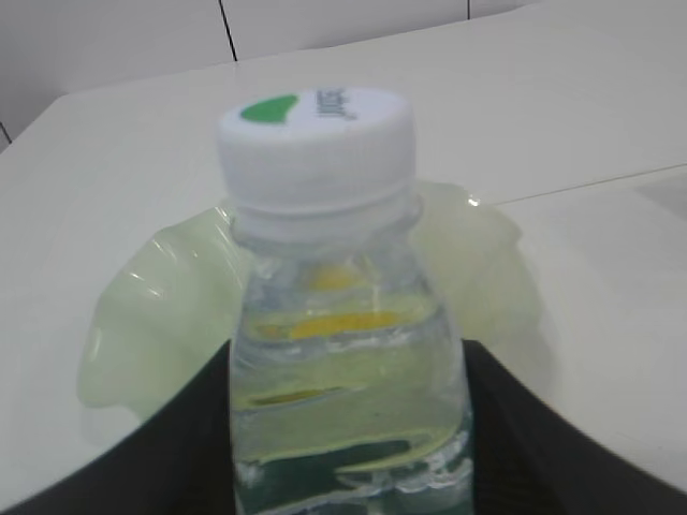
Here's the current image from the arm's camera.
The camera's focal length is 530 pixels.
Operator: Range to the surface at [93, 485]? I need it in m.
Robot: Approx. 0.07 meters.
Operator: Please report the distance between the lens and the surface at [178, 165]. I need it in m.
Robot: Approx. 0.55 meters.
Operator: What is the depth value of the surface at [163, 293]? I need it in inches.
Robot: Approx. 11 inches.
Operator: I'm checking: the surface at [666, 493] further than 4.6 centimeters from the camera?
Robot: Yes.
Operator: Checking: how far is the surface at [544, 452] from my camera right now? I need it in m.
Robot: Approx. 0.08 meters.
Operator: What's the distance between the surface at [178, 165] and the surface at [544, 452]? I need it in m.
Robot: Approx. 0.53 meters.
